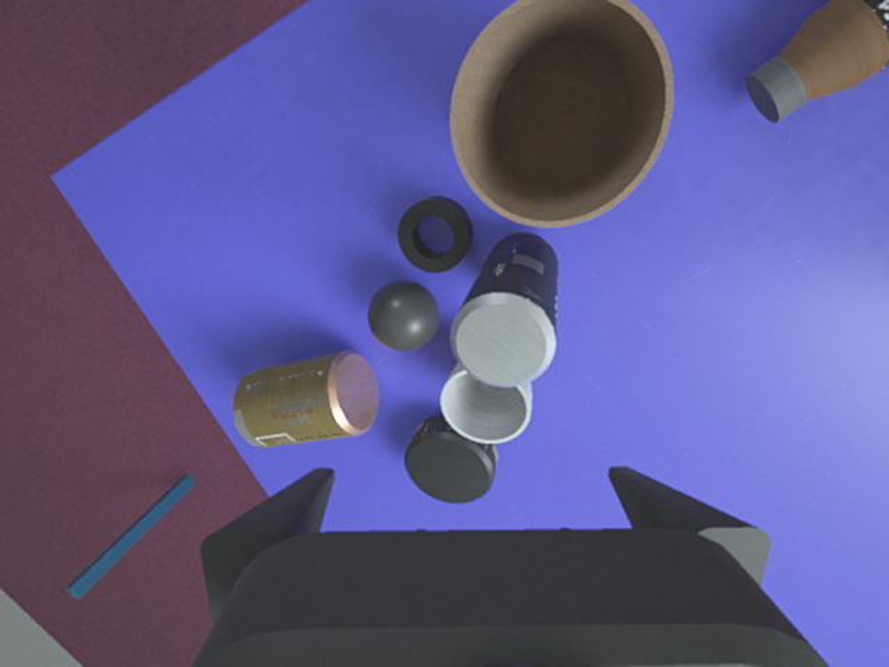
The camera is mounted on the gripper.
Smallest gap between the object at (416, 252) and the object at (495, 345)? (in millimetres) Approx. 16 millimetres
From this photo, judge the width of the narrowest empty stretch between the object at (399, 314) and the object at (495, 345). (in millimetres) Approx. 41 millimetres
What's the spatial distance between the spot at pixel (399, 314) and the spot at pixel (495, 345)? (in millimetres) Approx. 116 millimetres
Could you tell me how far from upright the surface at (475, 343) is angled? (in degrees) Approx. 90°
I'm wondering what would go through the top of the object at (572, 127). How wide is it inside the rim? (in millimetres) Approx. 86 millimetres
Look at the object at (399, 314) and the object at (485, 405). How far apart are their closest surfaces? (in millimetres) Approx. 29 millimetres
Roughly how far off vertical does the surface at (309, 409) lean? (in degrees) Approx. 74°
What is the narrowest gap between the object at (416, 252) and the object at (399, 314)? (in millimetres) Approx. 10 millimetres
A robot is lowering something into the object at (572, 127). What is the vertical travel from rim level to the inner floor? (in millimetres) Approx. 107 millimetres
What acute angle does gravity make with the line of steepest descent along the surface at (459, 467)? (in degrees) Approx. 90°
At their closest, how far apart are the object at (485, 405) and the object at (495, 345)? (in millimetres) Approx. 33 millimetres
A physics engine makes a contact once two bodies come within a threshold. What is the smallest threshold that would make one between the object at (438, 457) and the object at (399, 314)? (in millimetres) Approx. 83 millimetres
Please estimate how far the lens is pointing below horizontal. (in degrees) Approx. 60°
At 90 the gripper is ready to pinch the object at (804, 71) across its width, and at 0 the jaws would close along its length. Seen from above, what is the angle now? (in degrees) Approx. 40°
